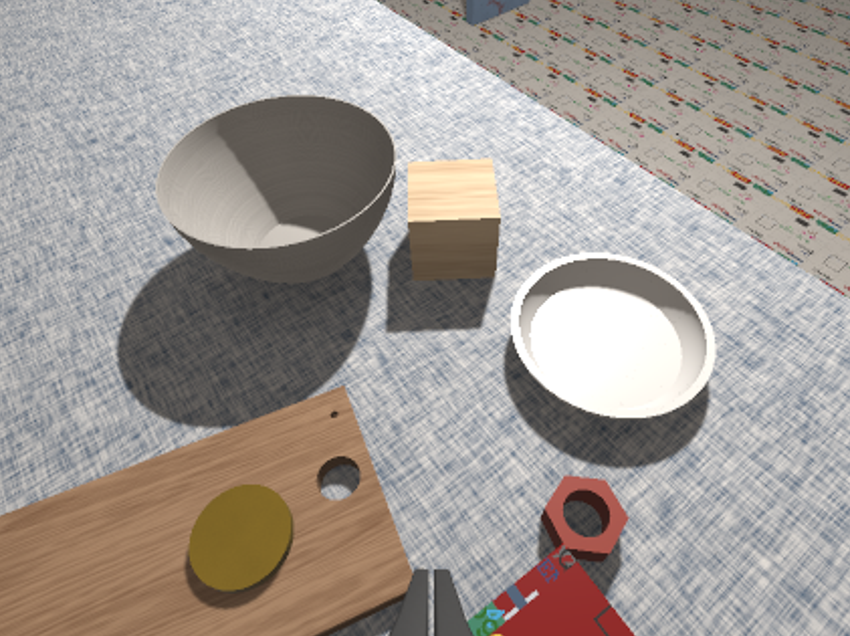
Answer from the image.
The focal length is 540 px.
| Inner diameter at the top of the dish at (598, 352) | 10.1 cm |
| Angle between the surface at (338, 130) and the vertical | 18° |
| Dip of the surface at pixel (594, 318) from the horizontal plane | 0° |
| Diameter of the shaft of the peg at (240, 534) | 4.5 cm |
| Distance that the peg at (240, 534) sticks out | 0.6 cm |
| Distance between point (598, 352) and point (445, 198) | 12.5 cm |
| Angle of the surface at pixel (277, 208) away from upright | 41° |
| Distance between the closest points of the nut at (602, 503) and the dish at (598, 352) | 3.1 cm |
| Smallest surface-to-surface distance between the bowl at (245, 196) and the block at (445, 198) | 0.9 cm |
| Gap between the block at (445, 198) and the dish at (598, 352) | 2.5 cm |
